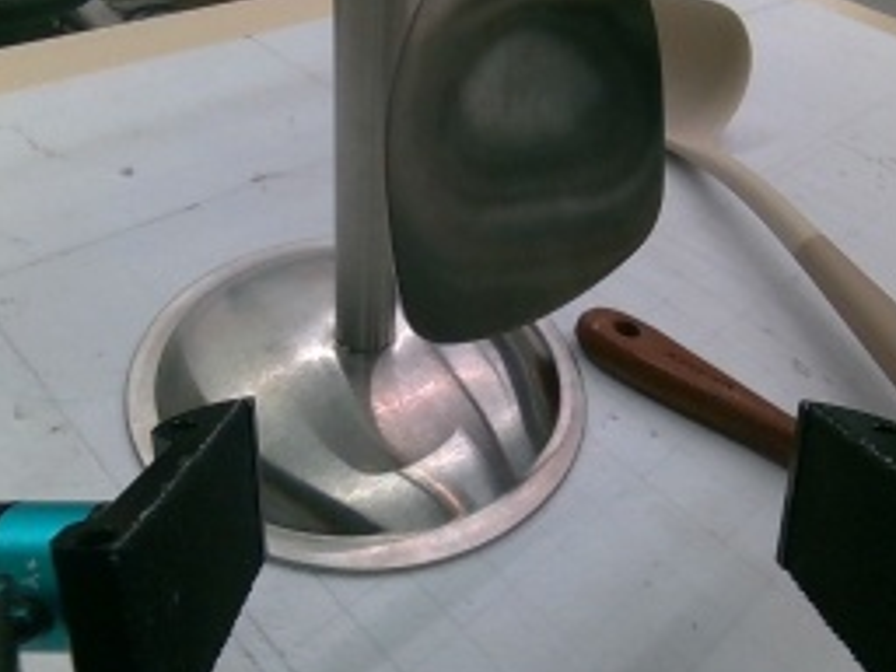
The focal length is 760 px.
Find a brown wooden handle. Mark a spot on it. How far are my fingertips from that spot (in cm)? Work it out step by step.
Where the fingertips would meet: at (513, 459), depth ≈ 11.4 cm
Brown wooden handle: at (624, 348), depth ≈ 25.8 cm
Forward = object depth - fingertip depth = 25.8 - 11.4 = 14.4 cm
Right of the fingertips ≈ 5.0 cm
Down from the fingertips ≈ -2.8 cm
Straight-line distance = √(forward² + right² + down²) = √(14.4² + 5.0² + (-2.8)²) = 15.5 cm
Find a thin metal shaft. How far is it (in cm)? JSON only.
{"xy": [369, 267], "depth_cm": 21.4}
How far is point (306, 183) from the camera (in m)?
0.33
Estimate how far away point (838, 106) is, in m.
0.44
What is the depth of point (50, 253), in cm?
28.1
